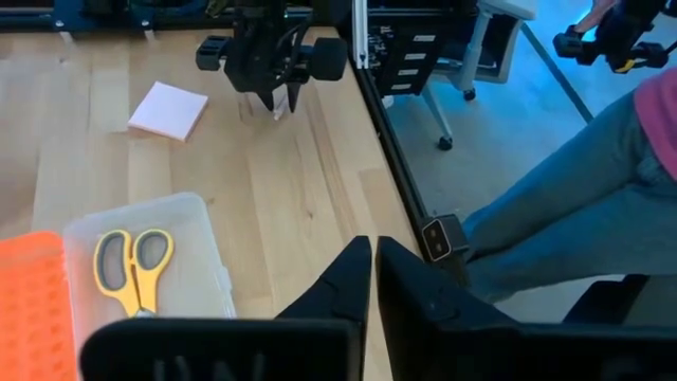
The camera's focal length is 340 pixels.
The lateral offset of the black rail near (397,159) from the gripper fingertips is 6.7 centimeters to the right.
Moving straight along its axis, the tool tip reaches the level of the black rail near (397,159) after 38.1 centimeters.
